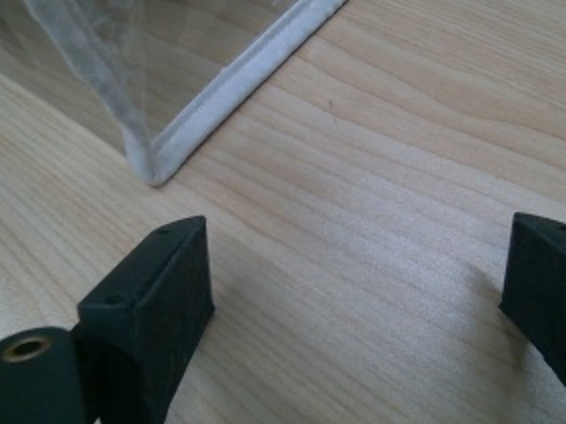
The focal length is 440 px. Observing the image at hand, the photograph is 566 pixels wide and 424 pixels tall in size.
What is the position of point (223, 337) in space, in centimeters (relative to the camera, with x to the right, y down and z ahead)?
(-1.4, 2.9, 10.4)

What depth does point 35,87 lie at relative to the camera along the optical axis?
0.489 ft

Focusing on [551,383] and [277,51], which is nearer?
[551,383]

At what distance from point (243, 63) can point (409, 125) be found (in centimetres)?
5.8

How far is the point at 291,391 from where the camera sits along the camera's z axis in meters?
0.096

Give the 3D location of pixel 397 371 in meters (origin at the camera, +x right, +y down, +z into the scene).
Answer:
(0.026, 0.036, 0.096)

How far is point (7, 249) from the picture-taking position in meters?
0.119

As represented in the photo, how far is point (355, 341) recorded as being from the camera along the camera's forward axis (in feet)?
0.329

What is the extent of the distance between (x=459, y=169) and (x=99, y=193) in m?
0.102

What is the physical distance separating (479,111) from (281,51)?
0.067 metres

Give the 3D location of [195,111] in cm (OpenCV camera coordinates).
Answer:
(-2.7, -3.1, 13.9)

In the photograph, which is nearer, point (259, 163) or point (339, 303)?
point (339, 303)

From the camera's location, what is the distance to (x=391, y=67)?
0.143m

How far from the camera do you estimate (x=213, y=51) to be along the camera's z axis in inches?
5.96

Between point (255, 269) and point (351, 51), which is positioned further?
point (351, 51)

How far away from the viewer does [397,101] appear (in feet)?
0.445

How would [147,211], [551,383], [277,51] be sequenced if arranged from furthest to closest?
[277,51], [147,211], [551,383]

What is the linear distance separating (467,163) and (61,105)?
0.417 feet

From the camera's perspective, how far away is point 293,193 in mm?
122

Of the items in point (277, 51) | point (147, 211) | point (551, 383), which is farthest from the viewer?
point (277, 51)

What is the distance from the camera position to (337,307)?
105 mm

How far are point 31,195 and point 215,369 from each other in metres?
0.073
